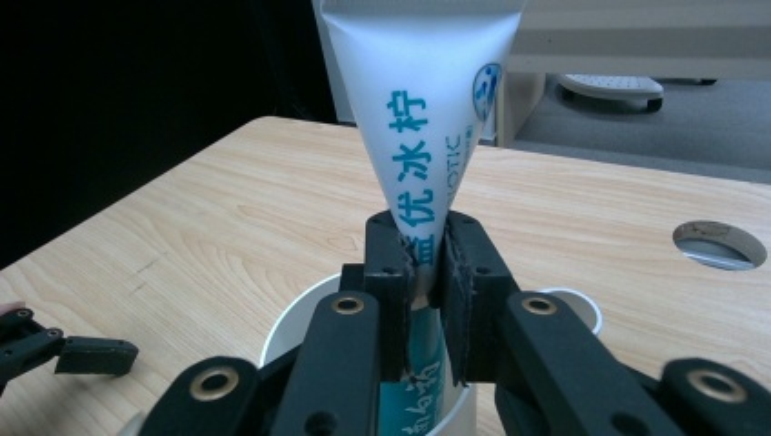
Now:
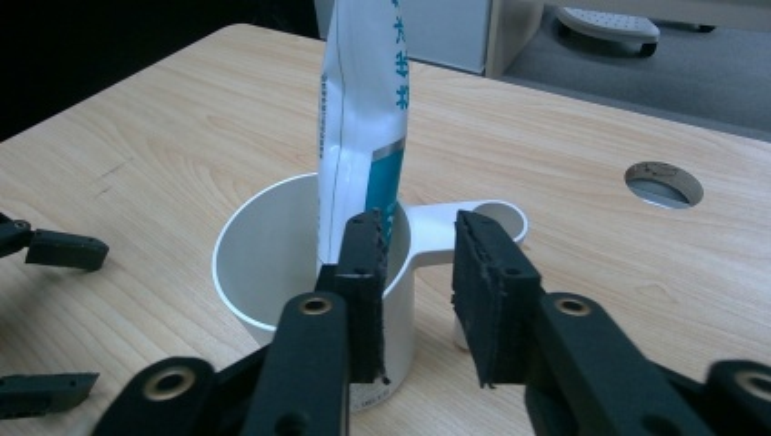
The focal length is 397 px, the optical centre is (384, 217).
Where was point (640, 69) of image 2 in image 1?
[650, 124]
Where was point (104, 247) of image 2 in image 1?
[134, 350]
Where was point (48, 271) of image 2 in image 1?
[78, 379]
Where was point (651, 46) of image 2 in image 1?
[657, 101]
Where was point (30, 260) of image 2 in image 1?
[59, 370]
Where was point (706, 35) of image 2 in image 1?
[709, 87]
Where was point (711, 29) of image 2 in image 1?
[713, 82]
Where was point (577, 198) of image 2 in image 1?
[626, 266]
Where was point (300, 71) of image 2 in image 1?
[325, 156]
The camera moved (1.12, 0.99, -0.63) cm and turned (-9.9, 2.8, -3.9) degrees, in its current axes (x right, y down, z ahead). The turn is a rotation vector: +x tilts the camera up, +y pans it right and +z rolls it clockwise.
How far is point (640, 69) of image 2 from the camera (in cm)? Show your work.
Match in image 1: (650, 124)
Lens distortion: small
Without the rotation = (650, 124) rotated by (9.9, -2.8, 3.9) degrees = (644, 71)
Shift in x = 644 − 640 = 4 px, too small to triangulate
Depth by eye ≈ 147.9 cm
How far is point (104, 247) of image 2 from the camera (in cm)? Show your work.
Match in image 1: (134, 350)
Lens distortion: small
Without the rotation = (134, 350) rotated by (9.9, -2.8, 3.9) degrees = (110, 263)
Shift in y = 263 − 247 = 16 px
Pixels from centre = 263 − 217 = 46 px
Depth = (focal length × move down − pixels from centre × move ahead) ÷ shift = (397 × 0.99 − 46 × (-0.63)) ÷ 16 = (393.03 − (-28.98)) ÷ 16 = 422.01 ÷ 16 = 26.4 cm
